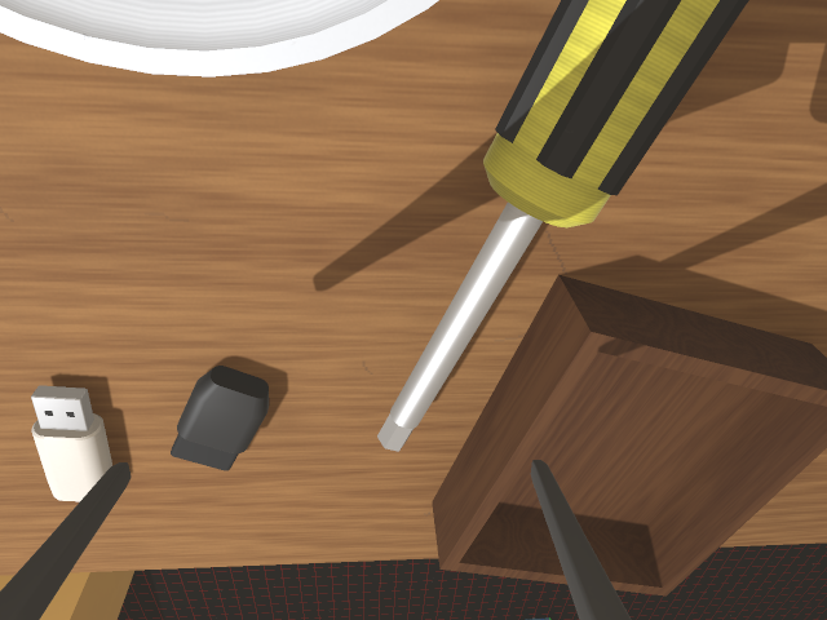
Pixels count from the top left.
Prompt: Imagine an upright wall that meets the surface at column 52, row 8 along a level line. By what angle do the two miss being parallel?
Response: roughly 57°

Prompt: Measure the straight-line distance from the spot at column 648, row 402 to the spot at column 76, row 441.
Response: roughly 161 millimetres

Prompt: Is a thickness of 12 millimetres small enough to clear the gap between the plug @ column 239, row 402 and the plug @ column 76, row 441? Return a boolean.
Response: true

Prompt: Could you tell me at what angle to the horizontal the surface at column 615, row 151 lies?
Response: roughly 12°

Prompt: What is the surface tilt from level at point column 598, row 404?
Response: roughly 0°

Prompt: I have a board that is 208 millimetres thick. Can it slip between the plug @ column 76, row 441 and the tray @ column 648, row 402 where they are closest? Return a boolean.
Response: false

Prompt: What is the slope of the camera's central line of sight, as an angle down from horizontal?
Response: roughly 55°

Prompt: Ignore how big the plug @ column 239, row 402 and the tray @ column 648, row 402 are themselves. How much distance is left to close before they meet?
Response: roughly 62 millimetres

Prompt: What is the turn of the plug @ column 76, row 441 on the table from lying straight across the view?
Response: roughly 81°

